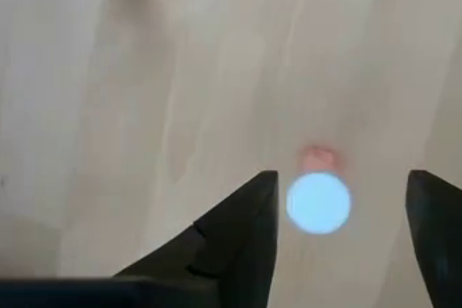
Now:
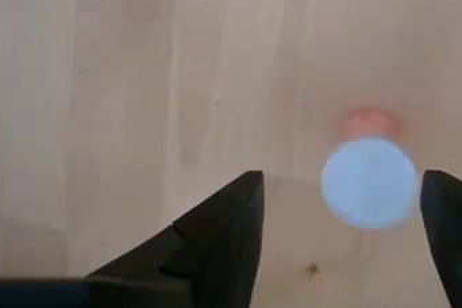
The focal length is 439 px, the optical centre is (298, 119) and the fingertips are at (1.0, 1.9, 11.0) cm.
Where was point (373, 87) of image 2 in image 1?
[324, 129]
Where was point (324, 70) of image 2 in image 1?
[289, 114]
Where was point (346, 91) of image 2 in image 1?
[304, 130]
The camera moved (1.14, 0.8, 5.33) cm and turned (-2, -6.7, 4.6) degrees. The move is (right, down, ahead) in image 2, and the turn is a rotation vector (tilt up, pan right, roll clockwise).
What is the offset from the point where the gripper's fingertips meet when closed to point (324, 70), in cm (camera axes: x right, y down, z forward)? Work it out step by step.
In image 1: (289, 114)
Lens distortion: small
Corrected for the turn = (289, 114) rotated by (2, 6.7, -4.6) degrees = (339, 97)
Parallax in y = 97 - 70 = 27 px
Pixels from centre = 97 - 119 = -22 px
Depth = (focal length * move down - pixels from centre * move ahead) / parallax = (439 * 0.8 - (-22) * 5.33) / 27 = (351.2 - (-117.26)) / 27 = 468.46 / 27 = 17.4 cm
Right of the camera = (x - centre x) * depth / focal length = (324 - 298) * 17.4 / 439 = 1.0 cm
Down from the camera = (y - centre y) * depth / focal length = (70 - 119) * 17.4 / 439 = -1.9 cm
Offset = (right, down, depth) - fingertips = (1.0, -1.9, 17.4) - (1.0, 1.9, 11.0) = (0.0, -3.8, 6.4) cm
Between the fingers? no
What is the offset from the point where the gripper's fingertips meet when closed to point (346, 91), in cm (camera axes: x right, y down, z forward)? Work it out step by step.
In image 1: (304, 130)
Lens distortion: small
Corrected for the turn = (304, 130) rotated by (2, 6.7, -4.6) degrees = (356, 112)
Parallax in y = 112 - 91 = 21 px
Pixels from centre = 112 - 119 = -7 px
Depth = (focal length * move down - pixels from centre * move ahead) / parallax = (439 * 0.8 - (-7) * 5.33) / 21 = (351.2 - (-37.31)) / 21 = 388.51 / 21 = 18.5 cm
Right of the camera = (x - centre x) * depth / focal length = (346 - 298) * 18.5 / 439 = 2.0 cm
Down from the camera = (y - centre y) * depth / focal length = (91 - 119) * 18.5 / 439 = -1.2 cm
Offset = (right, down, depth) - fingertips = (2.0, -1.2, 18.5) - (1.0, 1.9, 11.0) = (1.0, -3.1, 7.5) cm
Between the fingers? no
